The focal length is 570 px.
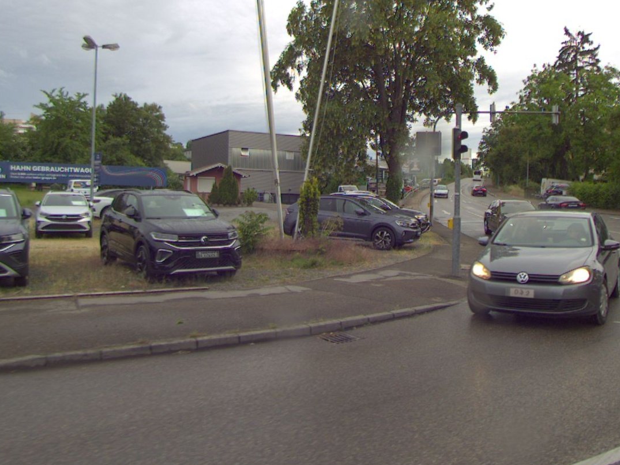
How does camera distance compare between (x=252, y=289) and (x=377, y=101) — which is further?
(x=377, y=101)

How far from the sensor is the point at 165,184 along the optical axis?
53130 millimetres

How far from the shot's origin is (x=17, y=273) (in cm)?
918

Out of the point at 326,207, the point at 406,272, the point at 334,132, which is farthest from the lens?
the point at 334,132

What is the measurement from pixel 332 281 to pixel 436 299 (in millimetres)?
1803

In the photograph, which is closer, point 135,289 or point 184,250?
point 135,289

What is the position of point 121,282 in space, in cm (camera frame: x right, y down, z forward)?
(-301, 76, 909)

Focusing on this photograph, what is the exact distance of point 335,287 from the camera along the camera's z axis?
9269mm

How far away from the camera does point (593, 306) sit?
25.6 feet

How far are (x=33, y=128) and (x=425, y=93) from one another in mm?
56806

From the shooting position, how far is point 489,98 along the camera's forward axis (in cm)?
2731

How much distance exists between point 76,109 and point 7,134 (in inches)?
372

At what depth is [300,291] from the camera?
8937mm

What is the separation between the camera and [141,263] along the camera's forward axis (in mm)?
9647

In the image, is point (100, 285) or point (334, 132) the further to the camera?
point (334, 132)

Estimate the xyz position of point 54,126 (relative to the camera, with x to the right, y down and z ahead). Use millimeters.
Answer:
(-31055, -12439, 67945)

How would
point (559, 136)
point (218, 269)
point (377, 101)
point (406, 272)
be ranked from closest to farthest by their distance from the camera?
point (218, 269), point (406, 272), point (377, 101), point (559, 136)

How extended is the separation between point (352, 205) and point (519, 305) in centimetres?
894

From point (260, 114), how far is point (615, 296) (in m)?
9.47

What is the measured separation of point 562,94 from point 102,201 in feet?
183

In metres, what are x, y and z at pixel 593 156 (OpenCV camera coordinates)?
(31.88, -8.25, 63.76)

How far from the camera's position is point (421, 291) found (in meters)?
9.42

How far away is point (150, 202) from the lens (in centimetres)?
1230
